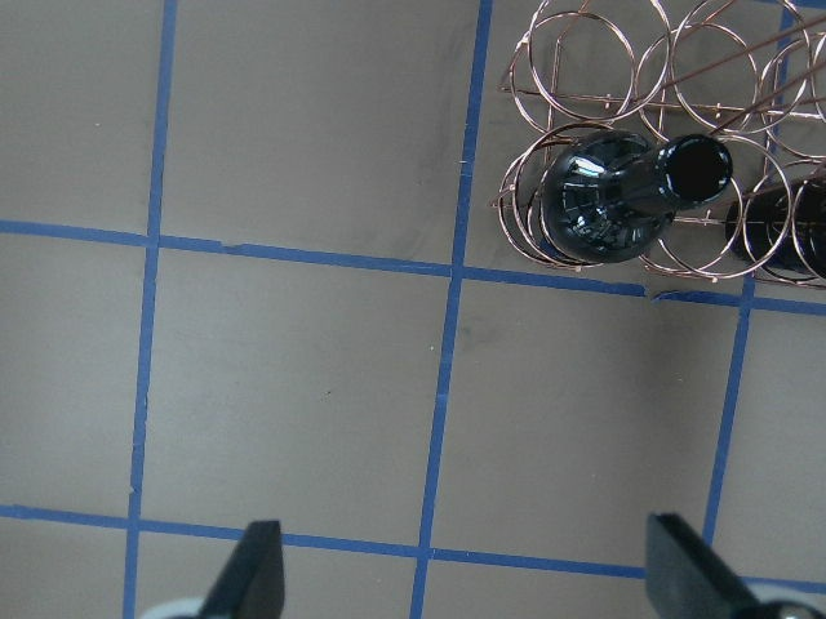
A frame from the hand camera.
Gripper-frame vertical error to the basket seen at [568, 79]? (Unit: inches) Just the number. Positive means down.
-8.3

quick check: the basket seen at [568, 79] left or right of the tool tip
right

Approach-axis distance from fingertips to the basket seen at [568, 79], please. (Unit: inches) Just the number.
12.9

